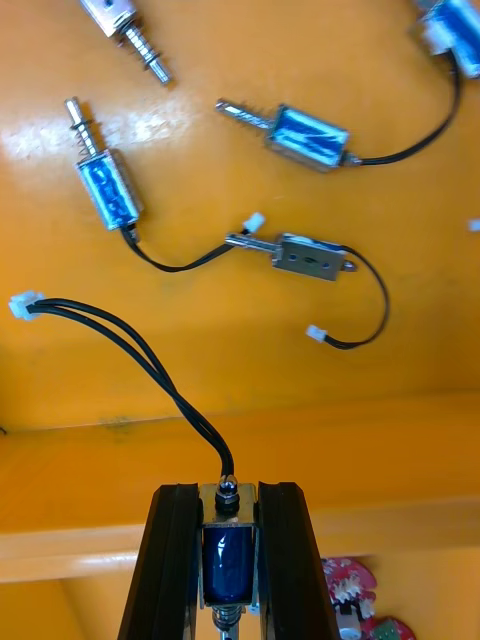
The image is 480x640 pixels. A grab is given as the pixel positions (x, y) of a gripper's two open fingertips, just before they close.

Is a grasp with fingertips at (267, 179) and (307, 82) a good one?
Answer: Yes

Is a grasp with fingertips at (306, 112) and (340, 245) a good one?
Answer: No

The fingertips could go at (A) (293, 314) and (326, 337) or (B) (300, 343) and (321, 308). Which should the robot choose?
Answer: B

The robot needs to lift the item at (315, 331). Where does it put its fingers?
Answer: [[287, 349], [357, 316]]

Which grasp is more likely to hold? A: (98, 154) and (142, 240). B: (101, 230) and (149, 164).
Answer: B

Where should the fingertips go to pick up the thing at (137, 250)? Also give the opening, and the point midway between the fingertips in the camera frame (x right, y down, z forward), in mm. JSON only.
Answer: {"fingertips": [[84, 221], [159, 176]], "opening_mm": 40, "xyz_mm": [-48, -49, 173]}

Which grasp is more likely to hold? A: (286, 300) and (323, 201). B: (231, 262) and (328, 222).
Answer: A

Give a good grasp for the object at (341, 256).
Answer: [[277, 286], [306, 208]]

